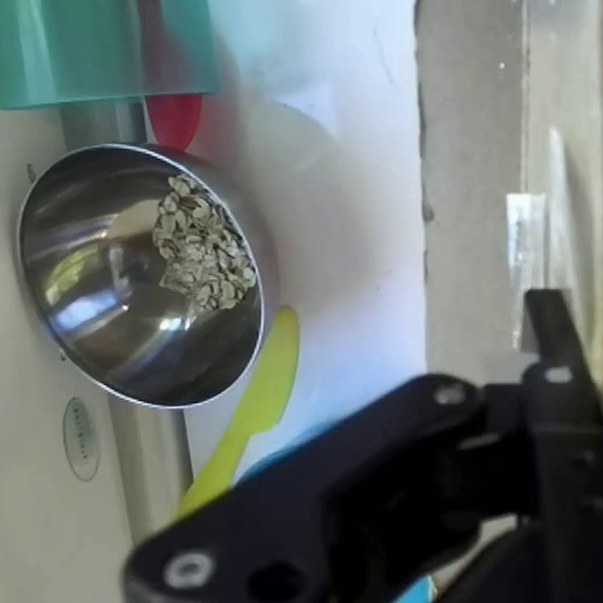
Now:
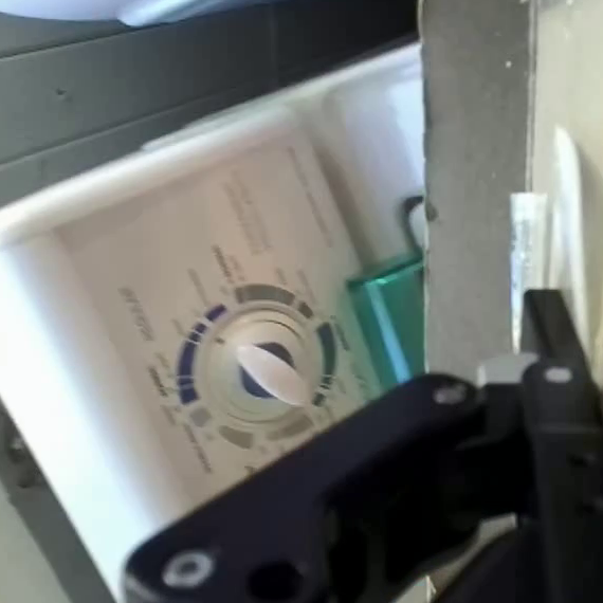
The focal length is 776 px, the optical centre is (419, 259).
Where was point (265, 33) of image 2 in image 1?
out of view
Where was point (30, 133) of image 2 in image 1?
out of view
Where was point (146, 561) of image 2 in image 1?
on the gripper
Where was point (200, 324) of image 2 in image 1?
out of view
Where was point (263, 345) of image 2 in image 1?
out of view
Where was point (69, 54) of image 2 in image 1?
out of view
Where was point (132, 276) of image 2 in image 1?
out of view
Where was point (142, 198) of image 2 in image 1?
out of view
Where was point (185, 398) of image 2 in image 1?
out of view
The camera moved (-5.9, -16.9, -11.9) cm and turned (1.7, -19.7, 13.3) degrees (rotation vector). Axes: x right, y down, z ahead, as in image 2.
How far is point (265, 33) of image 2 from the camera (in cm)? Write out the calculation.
In image 1: out of view, so can't triangulate
Depth by eye ≈ 78.8 cm
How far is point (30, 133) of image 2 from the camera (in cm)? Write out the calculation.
In image 1: out of view, so can't triangulate
Depth by eye ≈ 67.5 cm
